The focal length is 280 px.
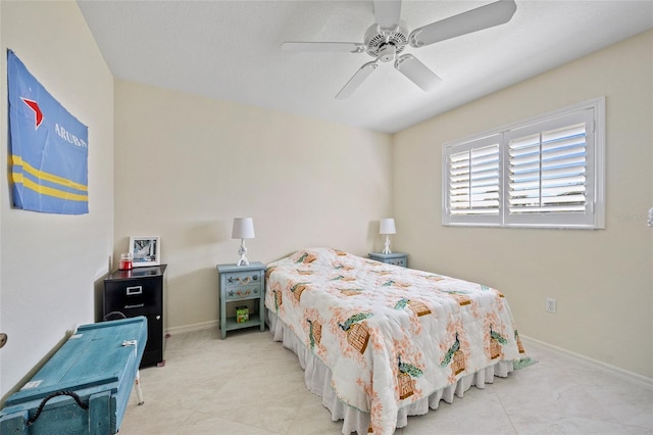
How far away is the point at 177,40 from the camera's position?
2.11 meters

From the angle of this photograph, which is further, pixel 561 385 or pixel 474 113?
pixel 474 113

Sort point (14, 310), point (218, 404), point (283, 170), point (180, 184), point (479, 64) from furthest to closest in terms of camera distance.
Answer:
point (283, 170), point (180, 184), point (479, 64), point (218, 404), point (14, 310)

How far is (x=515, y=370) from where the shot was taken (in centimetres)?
218

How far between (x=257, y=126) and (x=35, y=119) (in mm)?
2302

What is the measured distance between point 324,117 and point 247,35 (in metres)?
1.77

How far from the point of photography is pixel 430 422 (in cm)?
166

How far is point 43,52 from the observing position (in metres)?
1.33

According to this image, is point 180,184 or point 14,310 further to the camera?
point 180,184

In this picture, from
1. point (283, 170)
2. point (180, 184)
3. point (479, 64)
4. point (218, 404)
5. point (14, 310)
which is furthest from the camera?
point (283, 170)

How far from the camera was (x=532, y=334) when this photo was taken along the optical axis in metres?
2.67

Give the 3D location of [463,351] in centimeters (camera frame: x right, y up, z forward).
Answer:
(92, -90, 186)

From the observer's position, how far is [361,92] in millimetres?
2986

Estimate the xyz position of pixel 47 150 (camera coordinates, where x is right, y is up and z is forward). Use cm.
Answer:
(-133, 32, 132)

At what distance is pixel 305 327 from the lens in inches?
83.8

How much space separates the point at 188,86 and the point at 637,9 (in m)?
3.60

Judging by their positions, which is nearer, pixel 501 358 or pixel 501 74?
pixel 501 358

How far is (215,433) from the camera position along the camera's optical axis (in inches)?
61.5

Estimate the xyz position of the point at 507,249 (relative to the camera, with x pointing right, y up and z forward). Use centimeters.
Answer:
(188, -33, 287)

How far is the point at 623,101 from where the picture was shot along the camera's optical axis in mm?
2121

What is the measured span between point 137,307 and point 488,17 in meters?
3.06

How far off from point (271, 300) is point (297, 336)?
2.23 ft

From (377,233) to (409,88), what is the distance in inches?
83.4
